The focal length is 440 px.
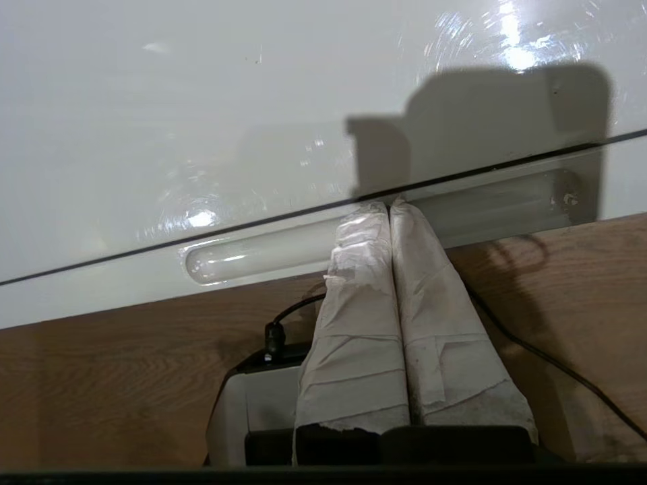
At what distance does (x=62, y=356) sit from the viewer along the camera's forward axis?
1.081 meters

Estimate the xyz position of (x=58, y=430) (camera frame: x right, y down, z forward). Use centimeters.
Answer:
(-67.5, 48.1, 114.6)

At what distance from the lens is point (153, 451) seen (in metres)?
1.067

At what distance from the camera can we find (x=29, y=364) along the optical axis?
112.0cm

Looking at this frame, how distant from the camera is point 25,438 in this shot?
118.9cm

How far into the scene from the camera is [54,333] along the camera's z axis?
1072 millimetres

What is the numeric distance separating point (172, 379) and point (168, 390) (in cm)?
3.1

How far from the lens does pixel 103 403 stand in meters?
1.080

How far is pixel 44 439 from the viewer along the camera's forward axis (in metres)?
1.169

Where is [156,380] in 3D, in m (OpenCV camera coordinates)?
(-0.382, 0.319, 1.021)

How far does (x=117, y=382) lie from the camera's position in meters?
1.052

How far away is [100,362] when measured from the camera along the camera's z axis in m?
1.051

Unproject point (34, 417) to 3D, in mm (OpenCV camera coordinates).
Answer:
(-744, 452, 1160)
